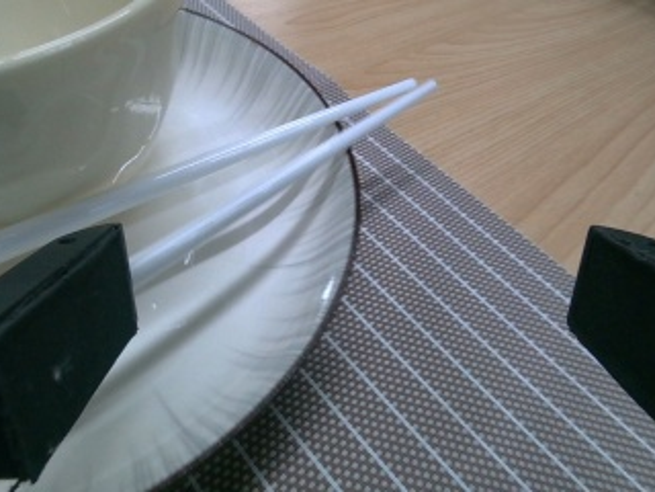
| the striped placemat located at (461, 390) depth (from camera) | 13 cm |
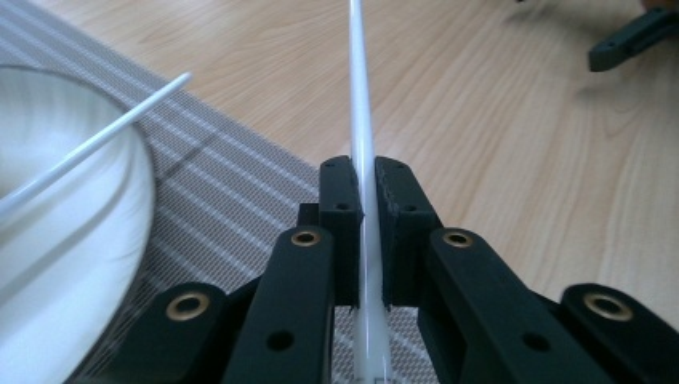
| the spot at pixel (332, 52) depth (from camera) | 24 cm |
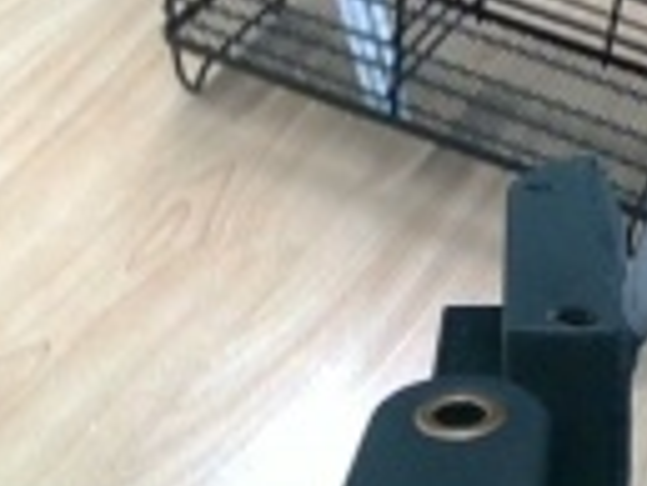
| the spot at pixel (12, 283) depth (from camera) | 39 cm |
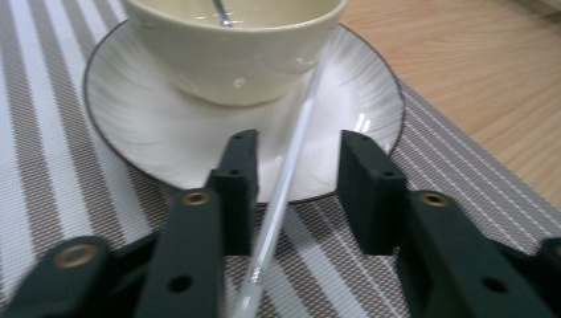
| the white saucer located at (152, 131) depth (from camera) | 16 cm |
